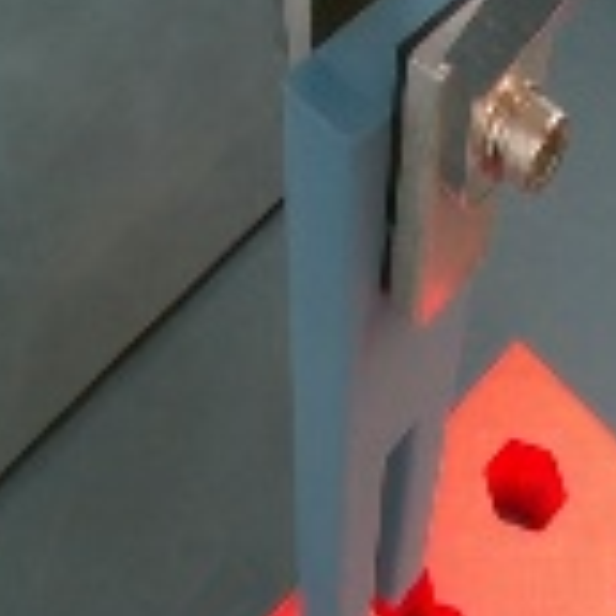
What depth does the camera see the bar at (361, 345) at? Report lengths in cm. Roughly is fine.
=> around 15 cm
